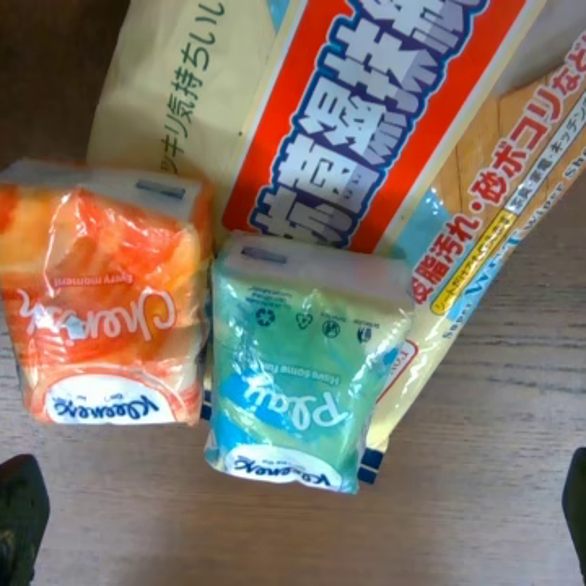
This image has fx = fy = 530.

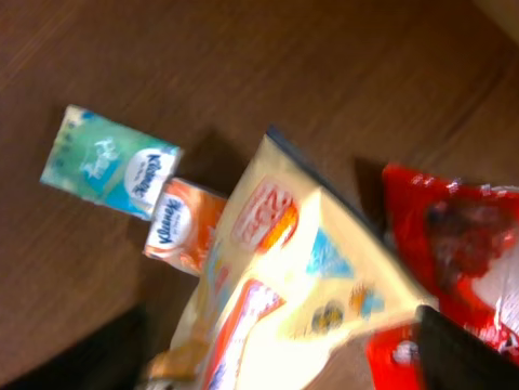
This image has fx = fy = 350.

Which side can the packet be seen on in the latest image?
Left
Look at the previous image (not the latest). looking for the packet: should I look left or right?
Left
